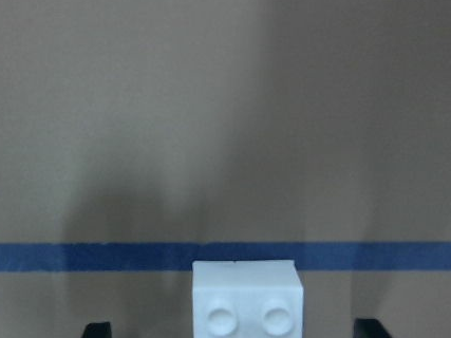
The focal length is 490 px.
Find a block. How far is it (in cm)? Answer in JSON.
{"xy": [248, 302], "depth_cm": 14.0}
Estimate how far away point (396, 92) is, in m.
0.148
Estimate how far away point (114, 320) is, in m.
0.164
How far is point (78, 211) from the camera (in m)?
0.157
